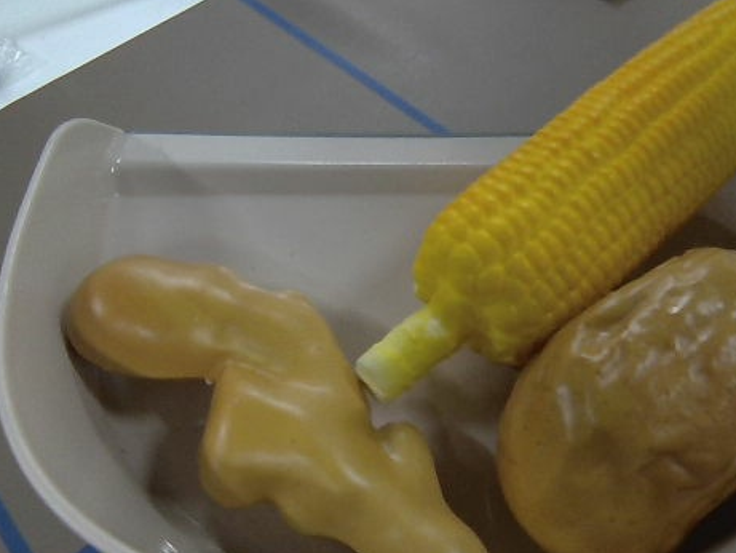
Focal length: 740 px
Question: At what distance from the camera does the spot at column 189, row 253 appear (inches)? Round it.
Answer: 10 inches

Question: Range to the spot at column 24, row 454 (inches)? Round it.
Answer: 7 inches

Question: How far back from the lens is the spot at column 417, row 438 (inches)? Round it.
Answer: 7 inches

Question: Depth reading at the spot at column 329, row 481 (inches)? Round it.
Answer: 7 inches

